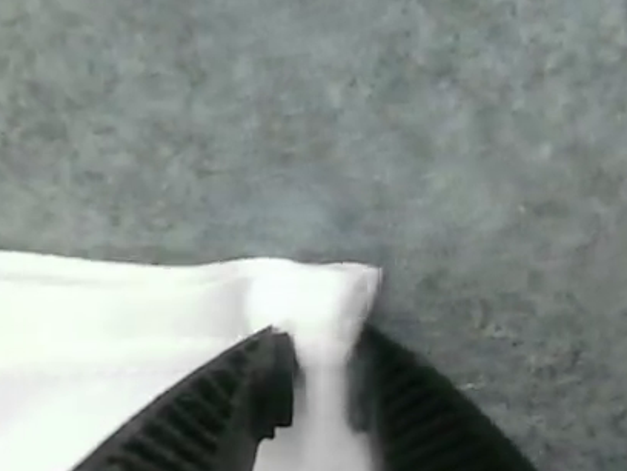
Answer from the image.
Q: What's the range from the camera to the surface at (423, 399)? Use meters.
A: 0.107 m.
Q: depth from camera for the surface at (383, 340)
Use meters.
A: 0.120 m.
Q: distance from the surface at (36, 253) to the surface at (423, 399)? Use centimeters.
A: 7.1 cm.
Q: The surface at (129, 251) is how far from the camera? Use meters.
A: 0.123 m.
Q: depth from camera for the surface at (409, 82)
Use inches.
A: 4.6 in.
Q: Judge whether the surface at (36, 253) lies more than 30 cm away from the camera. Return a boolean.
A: False
